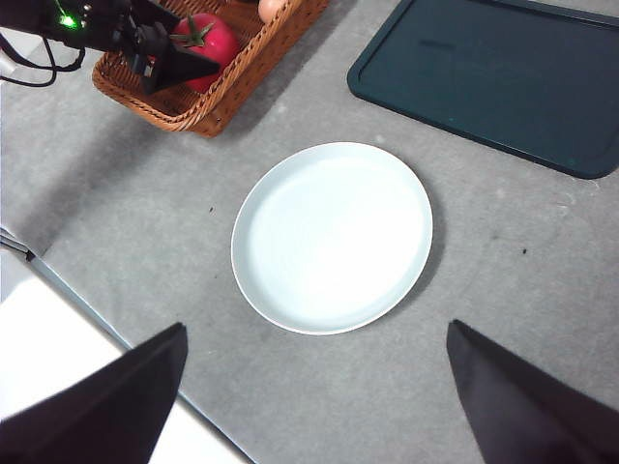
my fingertips and the grey plate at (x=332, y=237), less than 18 cm apart? -> no
Need the left-right offset of the dark tray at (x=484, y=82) wrt the fingertips. (in cm) Just the number. Count right as positive. -> +15.9
How far should I advance the hand so its fingertips are level with the dark tray (cm)? Just the number. -> 33.6
